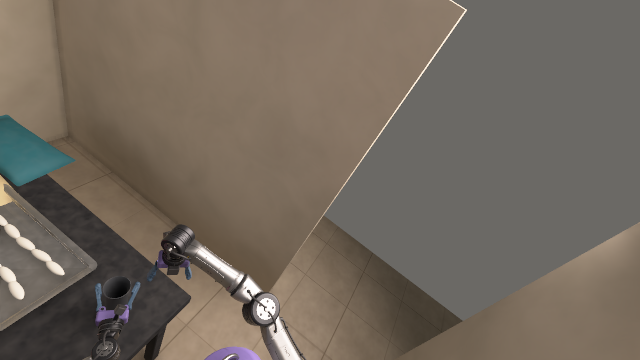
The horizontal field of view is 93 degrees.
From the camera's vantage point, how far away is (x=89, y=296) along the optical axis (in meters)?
1.262

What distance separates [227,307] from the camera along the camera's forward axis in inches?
86.32

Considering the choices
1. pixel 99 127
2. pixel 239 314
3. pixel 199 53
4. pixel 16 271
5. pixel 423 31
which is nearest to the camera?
pixel 423 31

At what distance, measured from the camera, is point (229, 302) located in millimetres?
2223

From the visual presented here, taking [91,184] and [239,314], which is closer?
[239,314]

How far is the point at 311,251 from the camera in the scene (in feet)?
9.403

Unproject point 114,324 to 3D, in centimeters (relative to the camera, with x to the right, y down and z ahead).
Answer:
(-64.9, 45.6, 96.0)

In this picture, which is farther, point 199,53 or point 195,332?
point 195,332

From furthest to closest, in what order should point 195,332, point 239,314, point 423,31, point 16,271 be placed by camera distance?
point 239,314 → point 195,332 → point 16,271 → point 423,31

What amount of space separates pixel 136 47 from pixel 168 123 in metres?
0.460

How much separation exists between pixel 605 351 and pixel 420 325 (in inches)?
79.25

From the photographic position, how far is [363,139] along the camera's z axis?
4.605ft

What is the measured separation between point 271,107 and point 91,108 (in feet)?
5.366

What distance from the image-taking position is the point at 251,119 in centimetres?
164.3

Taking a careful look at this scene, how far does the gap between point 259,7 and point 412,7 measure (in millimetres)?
666

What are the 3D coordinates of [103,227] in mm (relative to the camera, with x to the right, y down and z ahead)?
(-1052, 231, 1478)

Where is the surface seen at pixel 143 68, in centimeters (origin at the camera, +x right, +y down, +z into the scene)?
(-106.6, -67.4, 183.7)

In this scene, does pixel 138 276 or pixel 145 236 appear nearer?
pixel 138 276

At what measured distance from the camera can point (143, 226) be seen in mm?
2342

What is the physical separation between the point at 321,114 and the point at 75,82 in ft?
6.520

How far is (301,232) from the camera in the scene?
186.2 centimetres

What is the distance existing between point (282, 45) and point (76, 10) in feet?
4.869

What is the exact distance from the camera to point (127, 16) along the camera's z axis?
170.9 centimetres
